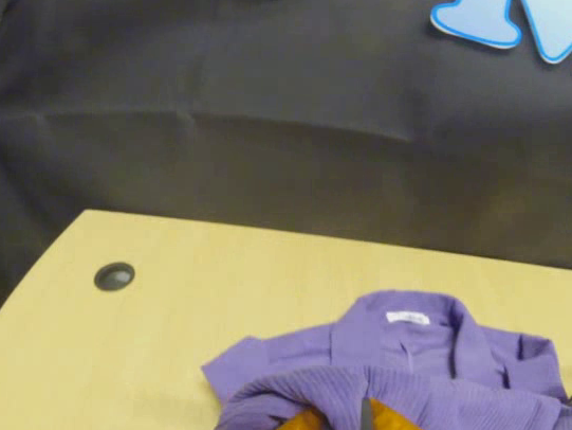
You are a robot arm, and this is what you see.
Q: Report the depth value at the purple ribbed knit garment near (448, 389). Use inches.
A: Roughly 5.2in.
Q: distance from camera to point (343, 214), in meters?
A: Around 0.532m.
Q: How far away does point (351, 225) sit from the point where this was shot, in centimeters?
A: I'd say 54.0cm.
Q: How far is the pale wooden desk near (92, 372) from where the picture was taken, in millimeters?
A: I'd estimate 299mm.
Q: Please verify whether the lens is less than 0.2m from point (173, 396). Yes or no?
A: No
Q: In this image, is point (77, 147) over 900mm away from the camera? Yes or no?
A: No
